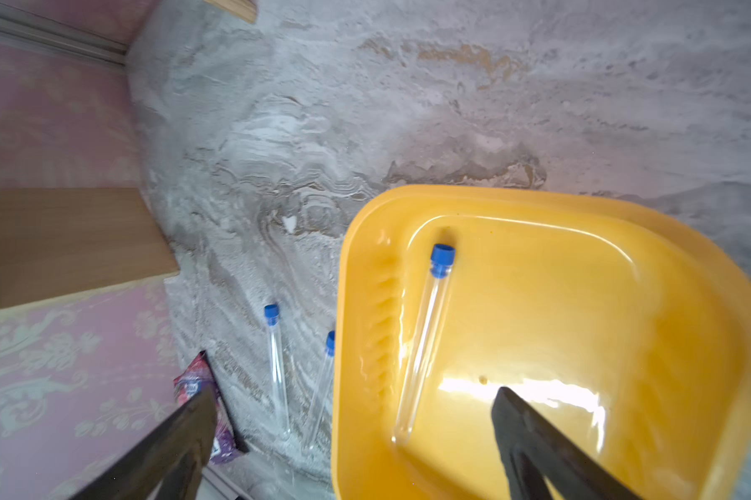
**In which direction and by how much should the end effector translate sideways to align with the test tube at (443, 257)? Tell me briefly.**
2.4 inches to the right, more or less.

**gripper pushed 3.1 inches where it points... still short of the yellow tray at (599, 305)?**
nope

**From the jaws, how far left or right is the yellow tray at (599, 305)? Tell me briefly.**
For the yellow tray at (599, 305): 5.2 inches to the right.

